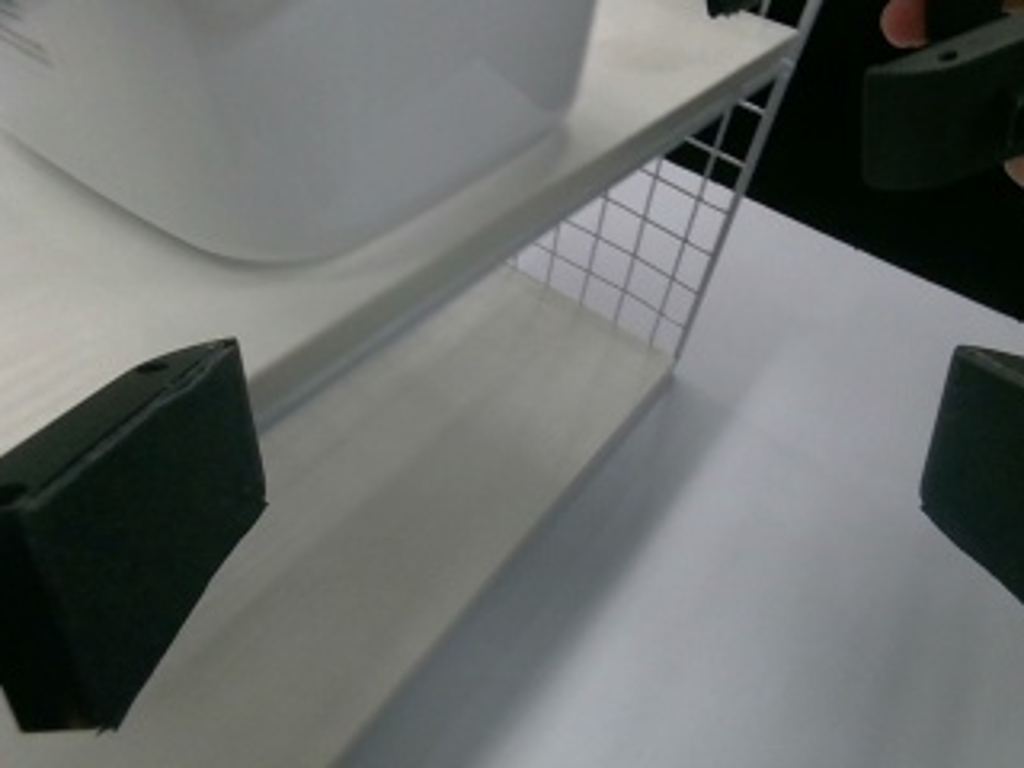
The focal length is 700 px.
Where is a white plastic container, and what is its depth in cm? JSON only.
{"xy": [273, 120], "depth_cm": 10.9}
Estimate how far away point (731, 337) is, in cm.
45.0
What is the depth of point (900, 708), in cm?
29.6
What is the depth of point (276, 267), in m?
0.132
